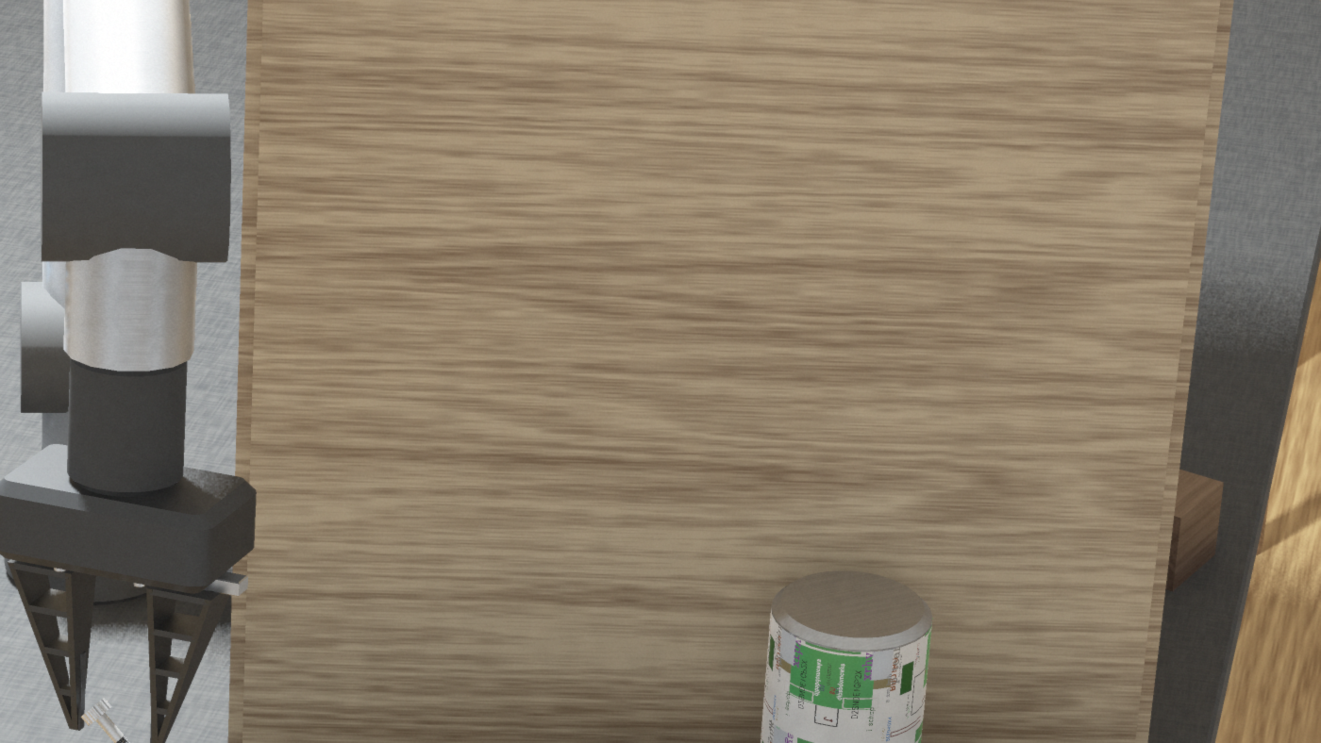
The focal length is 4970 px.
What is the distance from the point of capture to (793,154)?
2229 mm

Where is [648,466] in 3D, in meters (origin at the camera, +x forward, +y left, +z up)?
(2.291, 0.005, -0.044)

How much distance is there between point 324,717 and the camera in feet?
7.665

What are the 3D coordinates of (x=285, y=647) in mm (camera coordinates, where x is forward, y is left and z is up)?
(2319, 175, -129)

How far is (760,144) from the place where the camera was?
2.226 m

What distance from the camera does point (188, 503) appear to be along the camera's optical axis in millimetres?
1929

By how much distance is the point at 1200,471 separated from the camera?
2.680 m

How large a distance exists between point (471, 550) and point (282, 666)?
4.19 inches

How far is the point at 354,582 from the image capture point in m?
2.307

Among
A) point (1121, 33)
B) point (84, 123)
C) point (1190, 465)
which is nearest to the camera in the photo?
point (84, 123)

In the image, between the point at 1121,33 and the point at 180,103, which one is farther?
the point at 1121,33

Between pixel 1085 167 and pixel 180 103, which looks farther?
pixel 1085 167

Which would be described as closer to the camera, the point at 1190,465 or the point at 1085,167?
the point at 1085,167

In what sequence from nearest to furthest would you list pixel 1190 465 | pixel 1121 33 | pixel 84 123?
pixel 84 123 < pixel 1121 33 < pixel 1190 465

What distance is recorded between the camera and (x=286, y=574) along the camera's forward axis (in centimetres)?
230.3

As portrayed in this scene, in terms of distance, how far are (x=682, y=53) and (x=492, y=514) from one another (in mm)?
243

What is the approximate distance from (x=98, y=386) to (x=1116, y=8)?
538 millimetres

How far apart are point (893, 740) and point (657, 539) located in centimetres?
14.5

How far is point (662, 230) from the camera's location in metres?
2.241

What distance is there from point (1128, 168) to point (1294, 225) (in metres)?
0.775

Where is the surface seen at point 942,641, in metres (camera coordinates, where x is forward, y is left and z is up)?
(2.339, -0.132, -0.127)

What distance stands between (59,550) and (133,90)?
182 millimetres

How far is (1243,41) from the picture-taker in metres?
3.275
